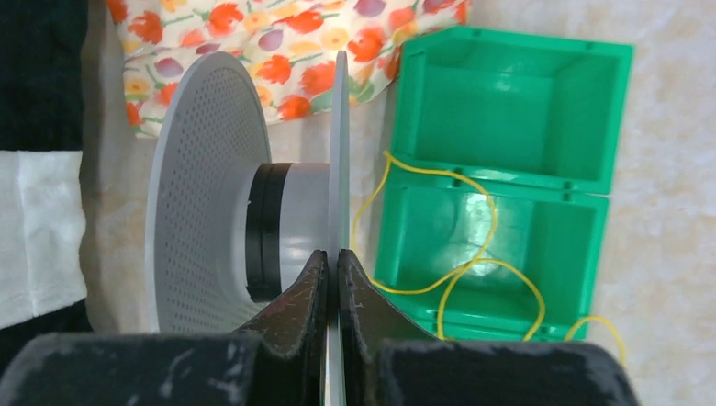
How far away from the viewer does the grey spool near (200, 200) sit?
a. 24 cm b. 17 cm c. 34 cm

b

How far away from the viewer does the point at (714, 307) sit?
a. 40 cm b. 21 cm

a

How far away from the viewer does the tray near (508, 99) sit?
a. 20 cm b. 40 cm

b

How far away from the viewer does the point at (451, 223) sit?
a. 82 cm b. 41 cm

b

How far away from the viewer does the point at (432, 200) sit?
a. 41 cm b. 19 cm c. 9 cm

a

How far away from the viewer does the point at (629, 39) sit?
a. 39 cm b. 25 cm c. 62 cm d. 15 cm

a

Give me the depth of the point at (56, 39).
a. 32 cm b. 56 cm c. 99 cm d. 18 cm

a

